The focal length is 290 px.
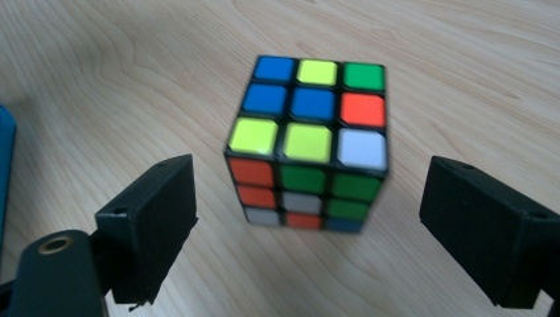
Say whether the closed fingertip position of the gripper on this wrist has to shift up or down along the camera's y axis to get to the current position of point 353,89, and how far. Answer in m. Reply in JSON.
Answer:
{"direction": "up", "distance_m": 0.033}

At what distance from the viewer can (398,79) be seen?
7.72 inches

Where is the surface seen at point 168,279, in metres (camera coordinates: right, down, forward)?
(-0.050, 0.054, 0.128)

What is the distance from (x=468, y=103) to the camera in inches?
7.11

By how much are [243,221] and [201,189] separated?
3.0 cm

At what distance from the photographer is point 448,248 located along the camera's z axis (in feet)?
0.28

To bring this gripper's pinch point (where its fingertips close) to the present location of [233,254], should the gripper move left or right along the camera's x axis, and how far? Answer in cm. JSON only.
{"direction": "left", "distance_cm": 3.0}

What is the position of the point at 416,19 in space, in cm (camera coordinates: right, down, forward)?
(11.4, -11.6, 23.8)

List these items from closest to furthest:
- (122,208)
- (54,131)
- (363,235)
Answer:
(122,208)
(363,235)
(54,131)

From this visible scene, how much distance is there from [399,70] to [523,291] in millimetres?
168

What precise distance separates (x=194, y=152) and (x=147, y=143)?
0.104 ft

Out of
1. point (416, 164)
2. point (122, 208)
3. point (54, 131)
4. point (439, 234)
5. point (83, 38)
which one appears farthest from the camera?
point (83, 38)

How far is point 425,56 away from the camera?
21.0 centimetres

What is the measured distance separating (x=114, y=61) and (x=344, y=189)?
214 millimetres

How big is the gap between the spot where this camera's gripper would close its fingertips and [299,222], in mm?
30

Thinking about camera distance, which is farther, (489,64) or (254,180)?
(489,64)

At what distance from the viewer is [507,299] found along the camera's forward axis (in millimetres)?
65

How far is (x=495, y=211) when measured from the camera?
0.07m

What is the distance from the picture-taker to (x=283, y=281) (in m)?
0.13

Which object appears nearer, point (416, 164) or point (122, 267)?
point (122, 267)

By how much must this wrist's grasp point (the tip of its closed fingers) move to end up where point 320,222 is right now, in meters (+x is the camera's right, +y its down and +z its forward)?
(0.009, 0.022, 0.015)

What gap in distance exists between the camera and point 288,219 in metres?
0.13

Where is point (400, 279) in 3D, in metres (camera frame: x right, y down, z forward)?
(0.053, 0.053, 0.124)

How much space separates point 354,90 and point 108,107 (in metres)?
0.17

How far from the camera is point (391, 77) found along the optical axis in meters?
0.20

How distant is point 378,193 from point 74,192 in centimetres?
15.7
